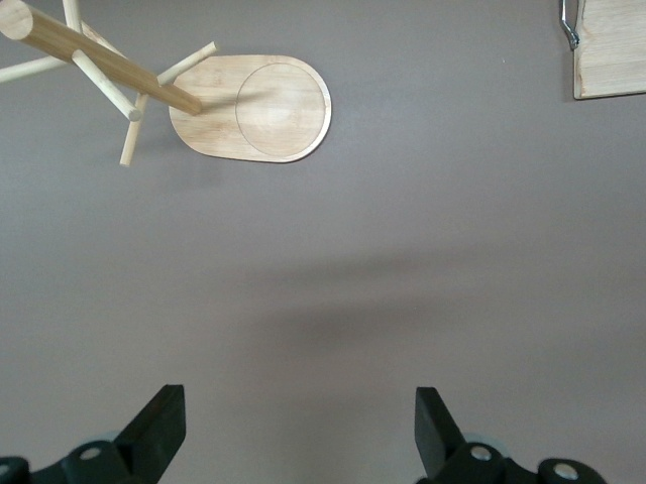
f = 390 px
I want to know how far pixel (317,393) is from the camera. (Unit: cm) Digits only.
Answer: 59
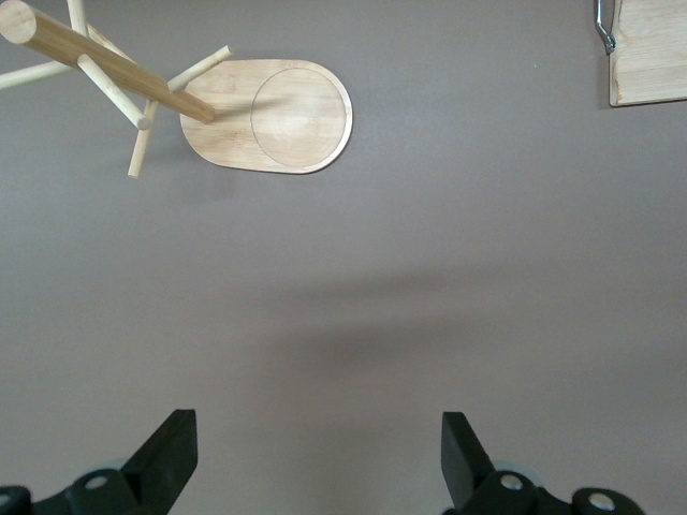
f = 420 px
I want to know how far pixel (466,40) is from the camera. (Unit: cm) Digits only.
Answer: 50
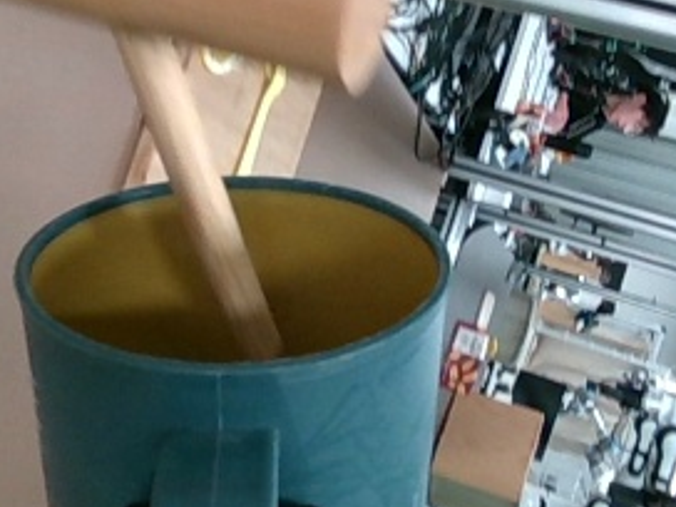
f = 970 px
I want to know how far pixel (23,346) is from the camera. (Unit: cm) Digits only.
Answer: 64
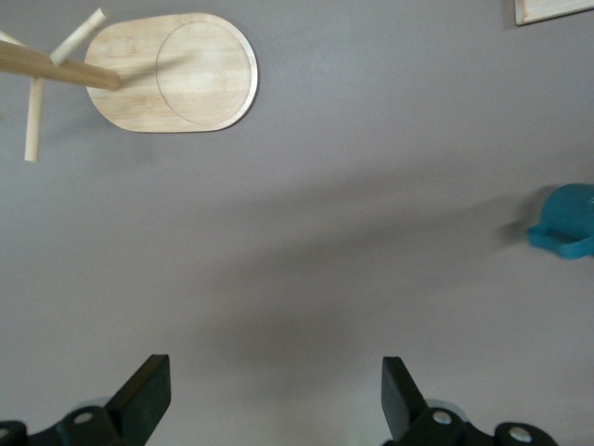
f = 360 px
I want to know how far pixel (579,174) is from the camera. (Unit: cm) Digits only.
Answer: 47
